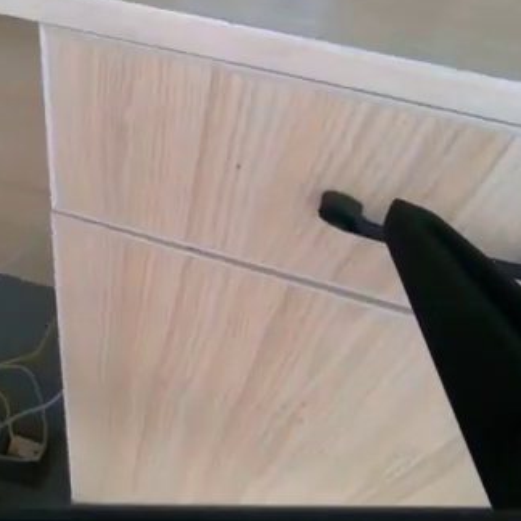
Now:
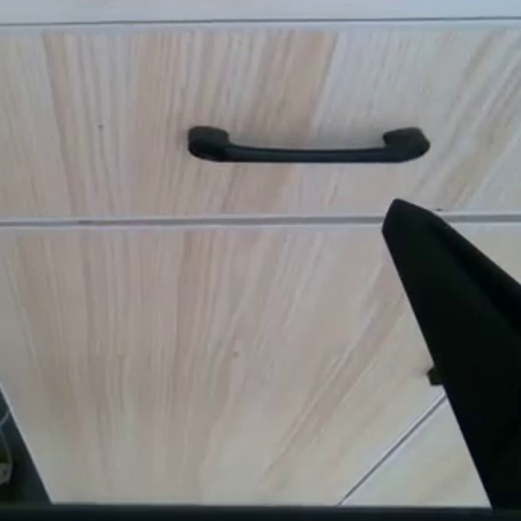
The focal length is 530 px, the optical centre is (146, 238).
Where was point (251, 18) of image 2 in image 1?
[426, 102]
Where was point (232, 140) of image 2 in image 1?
[364, 214]
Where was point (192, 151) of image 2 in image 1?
[321, 214]
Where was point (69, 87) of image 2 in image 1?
[222, 123]
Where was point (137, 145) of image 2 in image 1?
[268, 192]
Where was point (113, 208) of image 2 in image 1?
[224, 244]
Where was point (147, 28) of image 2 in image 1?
[316, 86]
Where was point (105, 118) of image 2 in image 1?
[246, 159]
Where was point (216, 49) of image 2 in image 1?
[379, 122]
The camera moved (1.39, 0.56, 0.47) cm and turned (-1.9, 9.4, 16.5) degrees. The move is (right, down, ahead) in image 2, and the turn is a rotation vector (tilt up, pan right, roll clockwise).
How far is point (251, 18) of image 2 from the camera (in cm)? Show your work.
Same point in image 1: (426, 102)
Lens distortion: small
Corrected for the turn = (426, 102) rotated by (1.9, -9.4, -16.5) degrees = (278, 34)
Disparity in x = 278 - 251 = 27 px
Pixels from centre = 278 - 146 = 132 px
Depth = (focal length * move right - pixels from centre * move ahead) / disparity = (530 * 1.39 - 132 * 0.47) / 27 = (736.7 - 62.04) / 27 = 674.66 / 27 = 25.0 cm
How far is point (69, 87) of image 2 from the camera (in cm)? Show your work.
Same point in image 1: (222, 123)
Lens distortion: small
Corrected for the turn = (222, 123) rotated by (1.9, -9.4, -16.5) degrees = (98, 101)
Disparity in x = 98 - 69 = 29 px
Pixels from centre = 98 - 146 = -48 px
Depth = (focal length * move right - pixels from centre * move ahead) / disparity = (530 * 1.39 - (-48) * 0.47) / 29 = (736.7 - (-22.56)) / 29 = 759.26 / 29 = 26.2 cm
